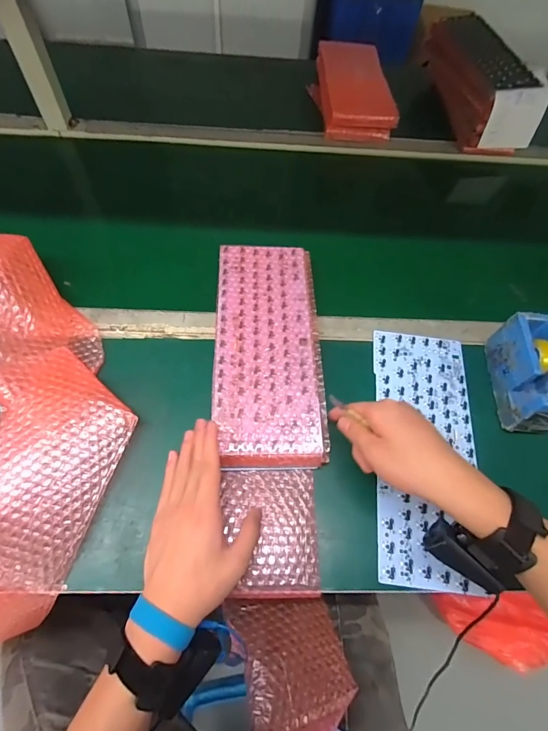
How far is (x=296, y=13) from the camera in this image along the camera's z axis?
1698 mm

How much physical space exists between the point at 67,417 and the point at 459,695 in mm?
831

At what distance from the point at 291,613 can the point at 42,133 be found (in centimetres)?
87.1

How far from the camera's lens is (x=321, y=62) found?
0.797 metres

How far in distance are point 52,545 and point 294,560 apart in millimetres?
241

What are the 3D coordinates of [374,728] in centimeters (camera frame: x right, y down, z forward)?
(11.6, 41.9, 44.7)

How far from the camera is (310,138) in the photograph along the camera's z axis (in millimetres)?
771

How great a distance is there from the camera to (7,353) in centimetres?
44.9

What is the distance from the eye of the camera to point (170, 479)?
416mm

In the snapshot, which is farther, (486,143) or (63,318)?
(486,143)

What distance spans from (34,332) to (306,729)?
52.1cm

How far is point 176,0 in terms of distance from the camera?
1.689 metres

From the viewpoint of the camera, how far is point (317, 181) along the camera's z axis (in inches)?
35.97

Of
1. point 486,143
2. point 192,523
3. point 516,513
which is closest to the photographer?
point 516,513

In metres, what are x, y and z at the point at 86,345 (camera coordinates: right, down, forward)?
(-0.245, -0.027, 0.505)

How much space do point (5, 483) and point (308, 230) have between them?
2.706 feet

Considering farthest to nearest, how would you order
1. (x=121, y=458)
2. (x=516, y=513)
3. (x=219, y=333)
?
(x=219, y=333)
(x=121, y=458)
(x=516, y=513)

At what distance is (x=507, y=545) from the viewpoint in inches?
12.04

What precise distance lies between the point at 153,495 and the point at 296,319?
275mm

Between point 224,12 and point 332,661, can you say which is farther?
point 224,12

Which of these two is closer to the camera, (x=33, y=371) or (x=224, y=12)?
(x=33, y=371)

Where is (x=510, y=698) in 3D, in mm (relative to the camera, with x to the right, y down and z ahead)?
(401, 565, 655)

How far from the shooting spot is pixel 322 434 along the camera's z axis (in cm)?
44.1
